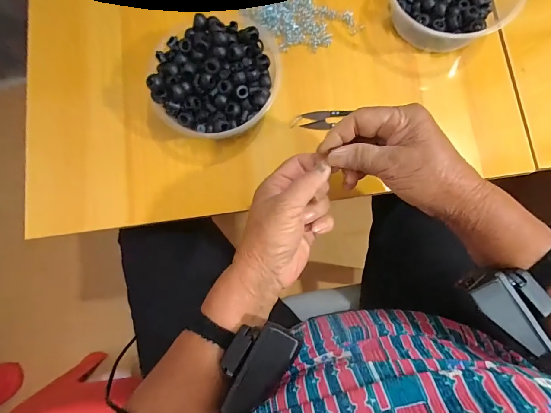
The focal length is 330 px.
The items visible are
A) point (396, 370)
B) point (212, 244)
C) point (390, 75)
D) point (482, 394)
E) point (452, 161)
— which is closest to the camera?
point (482, 394)

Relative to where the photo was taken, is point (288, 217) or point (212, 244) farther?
point (212, 244)

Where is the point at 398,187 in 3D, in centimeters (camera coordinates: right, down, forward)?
(9.7, -1.5, 26.2)

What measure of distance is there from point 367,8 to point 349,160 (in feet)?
0.819

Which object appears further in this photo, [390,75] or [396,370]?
[390,75]

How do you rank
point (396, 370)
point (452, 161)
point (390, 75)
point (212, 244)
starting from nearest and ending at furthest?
1. point (396, 370)
2. point (452, 161)
3. point (390, 75)
4. point (212, 244)

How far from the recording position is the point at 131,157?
405 millimetres

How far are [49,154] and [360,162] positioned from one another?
1.193 ft

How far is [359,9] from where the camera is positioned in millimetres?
411

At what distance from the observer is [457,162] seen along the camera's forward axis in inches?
10.18

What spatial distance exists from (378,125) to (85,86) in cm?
36.3

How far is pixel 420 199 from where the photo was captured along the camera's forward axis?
0.849 feet

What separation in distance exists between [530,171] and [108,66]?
0.518 metres

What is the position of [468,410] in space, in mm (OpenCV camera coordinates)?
(108, 114, 186)

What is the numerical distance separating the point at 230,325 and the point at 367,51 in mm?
348

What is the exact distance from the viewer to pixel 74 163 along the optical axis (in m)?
0.398

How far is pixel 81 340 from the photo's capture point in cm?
90.4

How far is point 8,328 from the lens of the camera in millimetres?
1148

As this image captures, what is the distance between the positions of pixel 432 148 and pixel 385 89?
0.543 feet

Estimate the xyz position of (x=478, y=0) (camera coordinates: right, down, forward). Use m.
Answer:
(0.235, -0.239, 0.384)

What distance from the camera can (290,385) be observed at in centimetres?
25.3

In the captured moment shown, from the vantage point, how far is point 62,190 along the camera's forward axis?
1.288ft

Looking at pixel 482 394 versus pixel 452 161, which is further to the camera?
pixel 452 161
